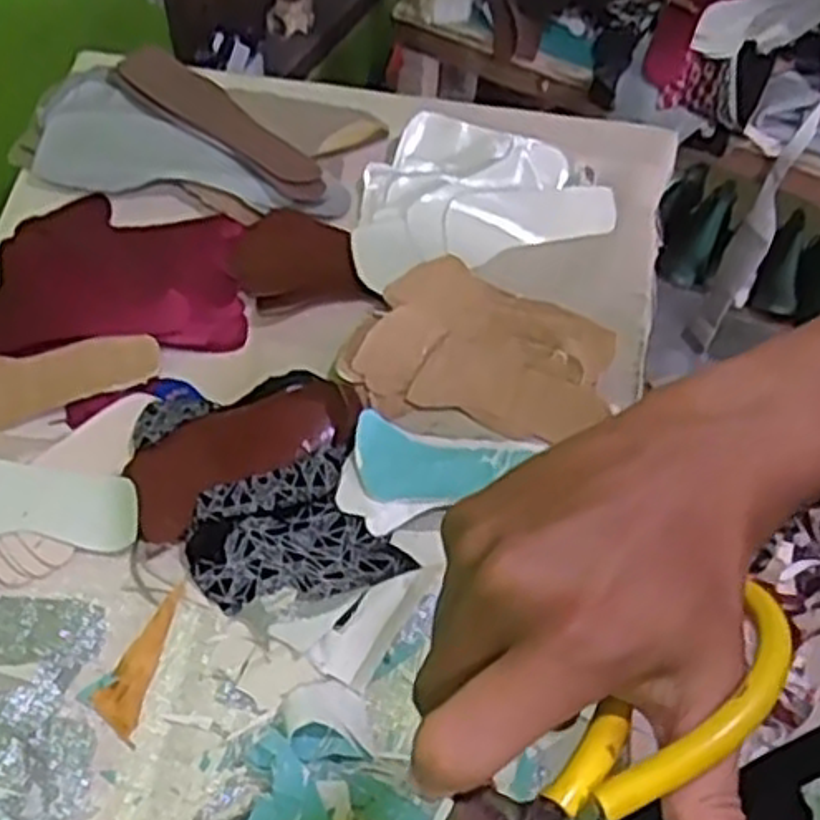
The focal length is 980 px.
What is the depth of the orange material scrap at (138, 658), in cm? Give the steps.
Opposite edges: (178, 585), (123, 741)
Real size ≈ 12.2 cm
Apparent size = √((178 − 123)² + (741 − 585)²) = 165 px
Depth = focal length × real size / apparent size = 980 × 12.2 / 165 = 72.5 cm
